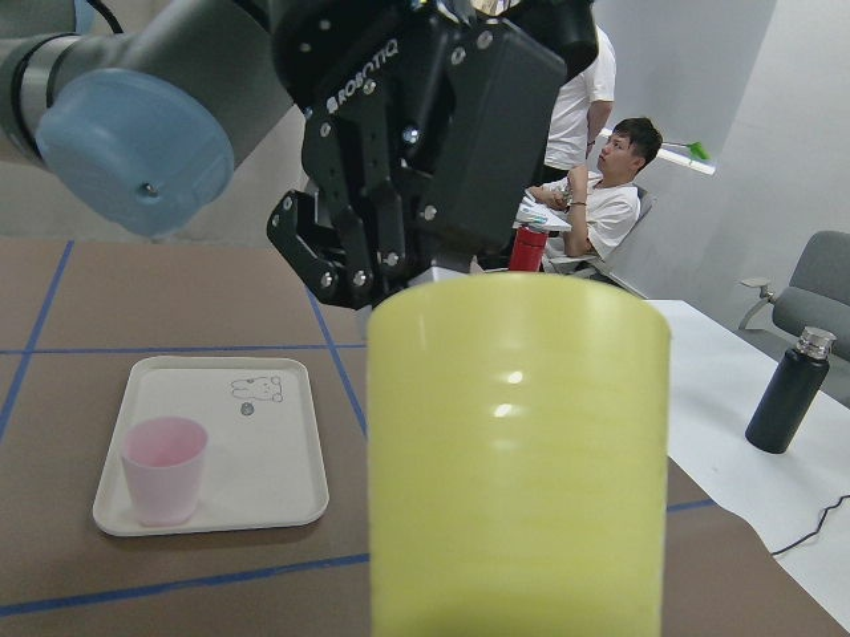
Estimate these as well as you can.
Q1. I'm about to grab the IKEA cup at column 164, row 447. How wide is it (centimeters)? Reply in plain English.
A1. The IKEA cup at column 164, row 447 measures 7cm across.

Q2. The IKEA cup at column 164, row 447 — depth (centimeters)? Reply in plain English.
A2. The IKEA cup at column 164, row 447 sits 60cm from the camera.

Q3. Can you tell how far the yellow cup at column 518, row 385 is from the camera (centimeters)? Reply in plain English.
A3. Looking through the camera, the yellow cup at column 518, row 385 is about 13cm away.

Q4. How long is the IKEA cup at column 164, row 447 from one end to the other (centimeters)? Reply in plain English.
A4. In the real world, the longest dimension of the IKEA cup at column 164, row 447 is about 10cm.

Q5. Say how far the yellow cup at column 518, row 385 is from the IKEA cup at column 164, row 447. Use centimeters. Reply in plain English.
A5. Going straight from the yellow cup at column 518, row 385 to the IKEA cup at column 164, row 447 covers 55cm.

